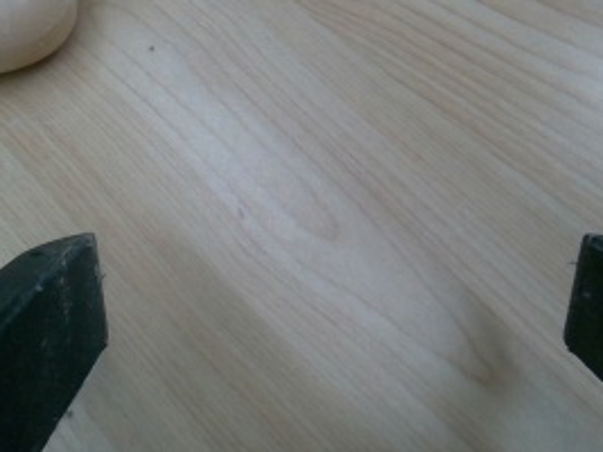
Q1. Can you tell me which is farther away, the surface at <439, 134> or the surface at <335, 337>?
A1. The surface at <439, 134>.

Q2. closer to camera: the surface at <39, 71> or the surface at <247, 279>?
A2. The surface at <247, 279>.

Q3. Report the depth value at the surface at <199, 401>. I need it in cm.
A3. Around 10.6 cm.

